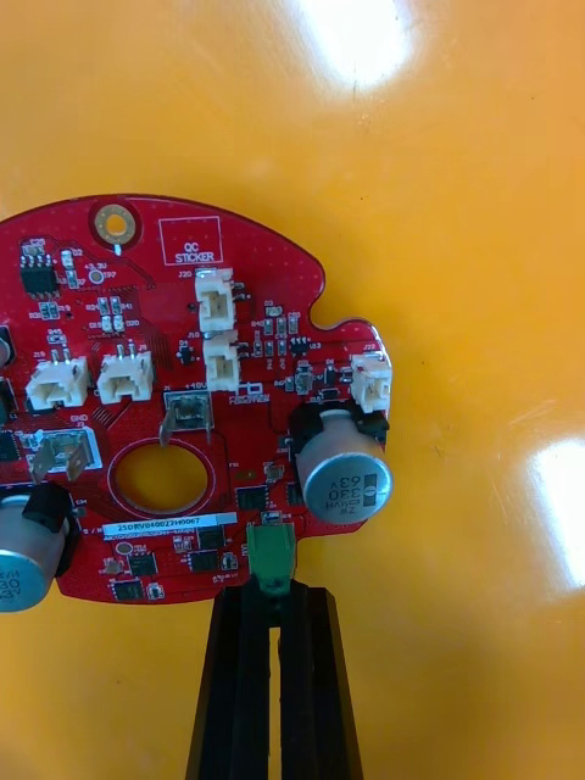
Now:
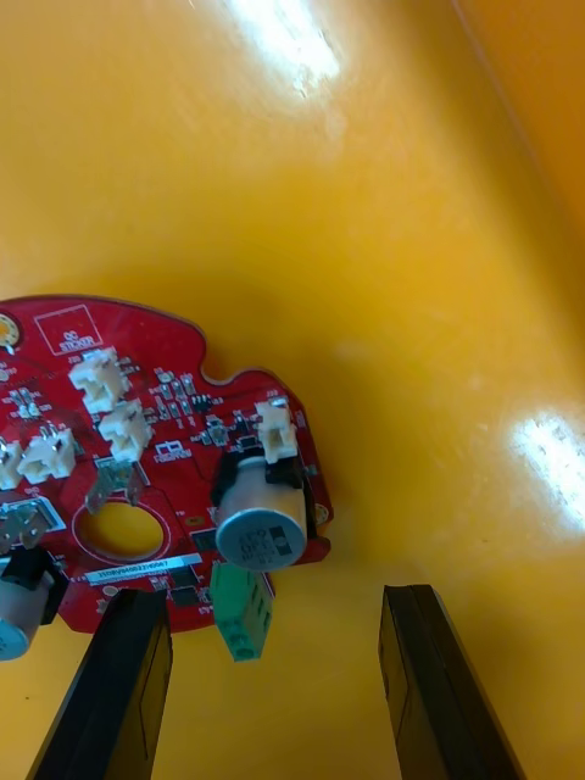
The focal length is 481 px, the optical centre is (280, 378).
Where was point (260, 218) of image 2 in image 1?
[497, 202]
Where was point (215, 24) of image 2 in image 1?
out of view
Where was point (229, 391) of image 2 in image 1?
moved
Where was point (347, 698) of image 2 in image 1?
[452, 708]
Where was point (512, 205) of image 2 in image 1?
out of view
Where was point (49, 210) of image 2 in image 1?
[279, 164]
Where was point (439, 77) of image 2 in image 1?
out of view
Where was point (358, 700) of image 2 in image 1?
[463, 710]
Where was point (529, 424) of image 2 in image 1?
out of view
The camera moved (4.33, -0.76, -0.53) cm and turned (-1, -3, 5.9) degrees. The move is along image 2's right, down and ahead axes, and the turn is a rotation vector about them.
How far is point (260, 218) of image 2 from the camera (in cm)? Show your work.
In image 1: (497, 202)
Lens distortion: small
Corrected for the turn = (497, 202) rotated by (1, 3, -5.9) degrees = (509, 164)
Disparity in x = 509 - 260 = 249 px
Pixels from centre = 509 - 280 = 229 px
Depth = (focal length · move right - pixels from centre · move ahead) / disparity = (481 · 4.33 - 229 · (-0.53)) / 249 = (2082.73 - (-121.37)) / 249 = 2204.1 / 249 = 8.9 cm
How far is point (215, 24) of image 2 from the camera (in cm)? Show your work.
In image 1: out of view, so can't triangulate
Depth by eye ≈ 7.7 cm
